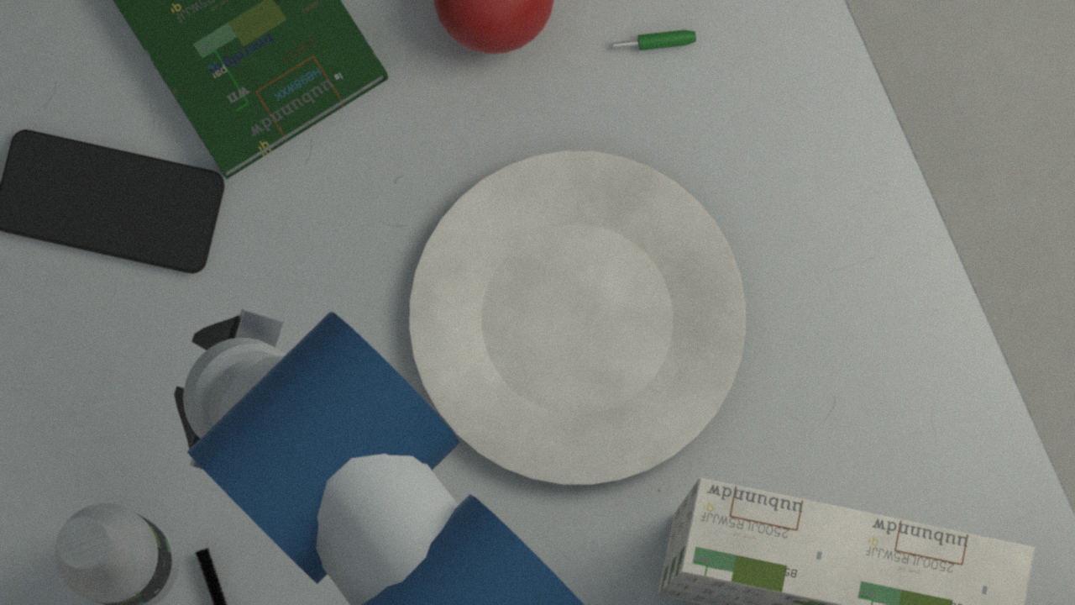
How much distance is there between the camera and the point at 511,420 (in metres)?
1.991

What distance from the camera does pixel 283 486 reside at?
1.469 metres

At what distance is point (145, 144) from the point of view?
2.026 metres

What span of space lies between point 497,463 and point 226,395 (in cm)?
44.0

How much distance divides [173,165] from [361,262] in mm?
141

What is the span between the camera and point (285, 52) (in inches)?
79.29

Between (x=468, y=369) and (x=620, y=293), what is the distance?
113mm

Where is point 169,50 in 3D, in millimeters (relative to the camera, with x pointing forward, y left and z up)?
(2014, 244, 167)

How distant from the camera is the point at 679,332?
78.93 inches

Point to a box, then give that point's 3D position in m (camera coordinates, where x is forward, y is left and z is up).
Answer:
(828, 555), at (1.703, -0.163, -0.142)

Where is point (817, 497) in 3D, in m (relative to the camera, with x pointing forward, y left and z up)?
(1.996, -0.184, -0.128)

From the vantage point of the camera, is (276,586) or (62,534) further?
(276,586)

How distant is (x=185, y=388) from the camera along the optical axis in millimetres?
1641

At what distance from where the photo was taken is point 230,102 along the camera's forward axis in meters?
2.009

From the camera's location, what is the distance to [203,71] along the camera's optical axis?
2012 mm

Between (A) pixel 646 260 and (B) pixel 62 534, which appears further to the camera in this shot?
(A) pixel 646 260

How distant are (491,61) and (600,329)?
196 millimetres

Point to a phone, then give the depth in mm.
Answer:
[109,201], 2012 mm
